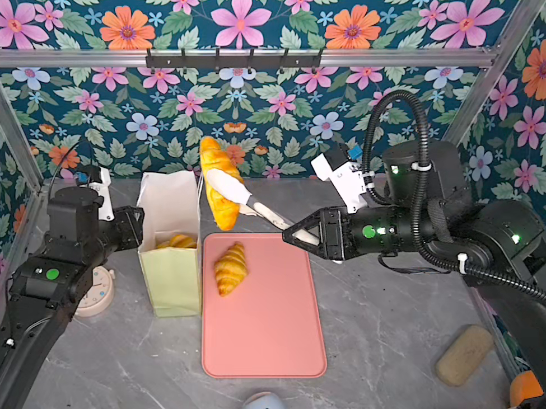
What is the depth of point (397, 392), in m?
0.857
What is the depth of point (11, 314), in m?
0.491
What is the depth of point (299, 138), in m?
1.158
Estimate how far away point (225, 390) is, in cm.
86.1
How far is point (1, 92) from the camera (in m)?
1.029
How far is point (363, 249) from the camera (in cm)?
50.5
